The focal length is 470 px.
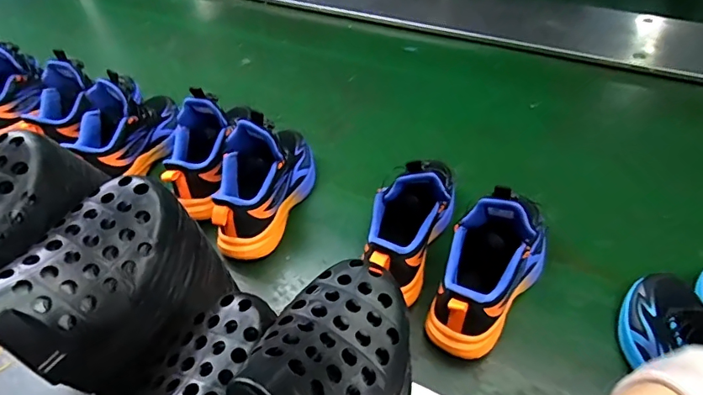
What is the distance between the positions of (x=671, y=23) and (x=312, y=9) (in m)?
0.952

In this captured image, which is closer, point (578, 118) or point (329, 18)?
point (578, 118)

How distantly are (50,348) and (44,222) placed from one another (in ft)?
0.320

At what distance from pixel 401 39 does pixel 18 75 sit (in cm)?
78.8

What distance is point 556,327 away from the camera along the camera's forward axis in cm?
56.2

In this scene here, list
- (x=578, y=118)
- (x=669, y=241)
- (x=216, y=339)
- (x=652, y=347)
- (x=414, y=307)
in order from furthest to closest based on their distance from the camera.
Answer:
1. (x=578, y=118)
2. (x=669, y=241)
3. (x=414, y=307)
4. (x=652, y=347)
5. (x=216, y=339)

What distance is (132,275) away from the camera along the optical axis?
0.354 m

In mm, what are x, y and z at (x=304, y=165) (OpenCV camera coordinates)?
(-73, -51, 738)

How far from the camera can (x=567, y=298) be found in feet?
1.920

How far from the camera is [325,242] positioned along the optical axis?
2.197 feet

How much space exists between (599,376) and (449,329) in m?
0.175

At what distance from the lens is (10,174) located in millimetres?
352

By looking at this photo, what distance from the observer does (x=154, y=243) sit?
368mm

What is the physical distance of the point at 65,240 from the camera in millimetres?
344

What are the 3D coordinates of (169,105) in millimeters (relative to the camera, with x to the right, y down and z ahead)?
(-334, -169, 869)

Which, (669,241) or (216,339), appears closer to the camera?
(216,339)

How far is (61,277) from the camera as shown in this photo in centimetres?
32.8

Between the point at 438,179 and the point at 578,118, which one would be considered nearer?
the point at 438,179

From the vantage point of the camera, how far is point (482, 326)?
505 mm

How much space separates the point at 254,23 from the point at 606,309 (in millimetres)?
1071

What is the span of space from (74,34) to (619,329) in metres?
1.944

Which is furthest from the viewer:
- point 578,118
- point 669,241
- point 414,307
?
point 578,118

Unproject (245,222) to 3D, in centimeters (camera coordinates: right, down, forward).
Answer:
(-13.7, 3.2, 61.2)
